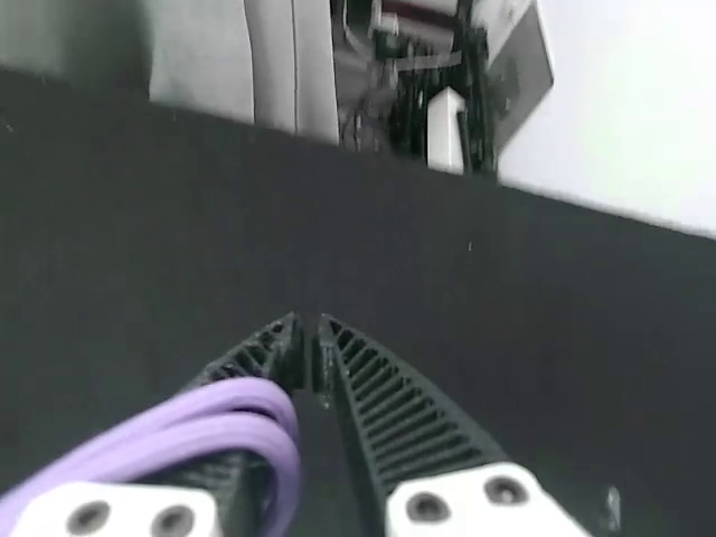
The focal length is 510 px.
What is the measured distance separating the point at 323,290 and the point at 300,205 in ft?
0.170

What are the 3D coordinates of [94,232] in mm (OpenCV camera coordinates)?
(-120, -15, 239)

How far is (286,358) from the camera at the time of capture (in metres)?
0.120

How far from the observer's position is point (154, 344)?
218mm

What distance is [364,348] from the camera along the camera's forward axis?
121mm

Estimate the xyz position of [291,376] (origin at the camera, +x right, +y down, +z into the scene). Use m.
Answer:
(-0.015, 0.027, 0.122)

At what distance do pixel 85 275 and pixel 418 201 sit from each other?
0.571 ft

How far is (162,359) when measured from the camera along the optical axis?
0.706 feet

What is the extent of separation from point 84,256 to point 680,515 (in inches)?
11.59

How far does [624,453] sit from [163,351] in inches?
8.45

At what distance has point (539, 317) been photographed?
26.7 centimetres

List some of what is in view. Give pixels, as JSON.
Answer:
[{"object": "purple pull cord", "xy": [191, 430]}]

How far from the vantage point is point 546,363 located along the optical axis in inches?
9.98

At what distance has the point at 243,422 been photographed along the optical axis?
89 mm

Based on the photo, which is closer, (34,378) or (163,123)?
(34,378)

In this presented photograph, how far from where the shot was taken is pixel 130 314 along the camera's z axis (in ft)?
0.728
